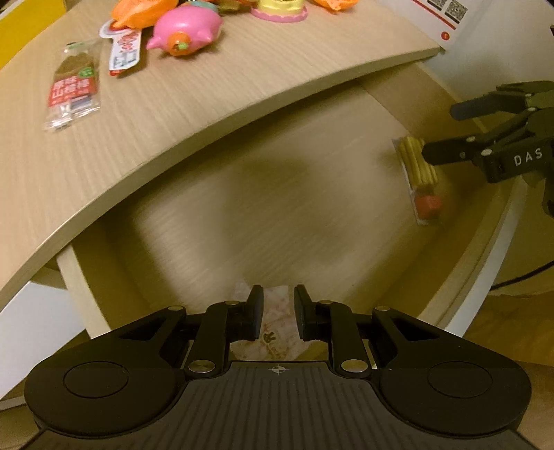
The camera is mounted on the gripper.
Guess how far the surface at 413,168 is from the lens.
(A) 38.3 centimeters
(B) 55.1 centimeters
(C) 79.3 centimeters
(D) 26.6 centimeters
D
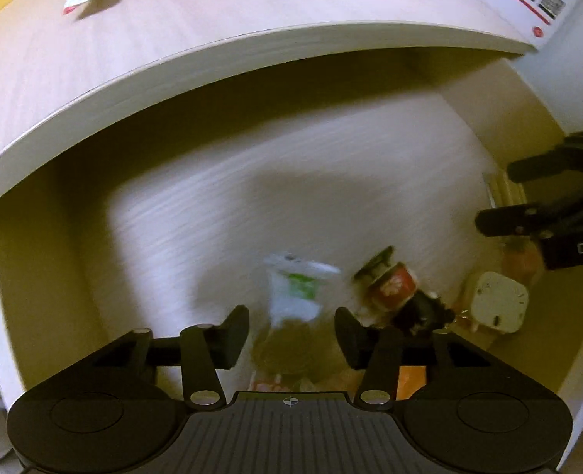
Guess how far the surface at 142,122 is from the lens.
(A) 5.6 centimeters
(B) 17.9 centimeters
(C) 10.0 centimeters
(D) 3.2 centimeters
B
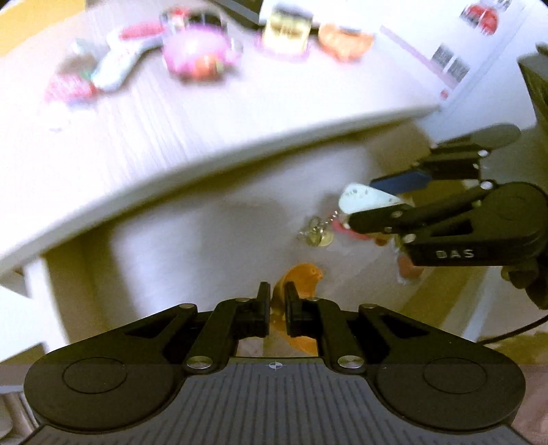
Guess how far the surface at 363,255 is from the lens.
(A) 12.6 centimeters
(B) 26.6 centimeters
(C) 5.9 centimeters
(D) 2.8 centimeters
B
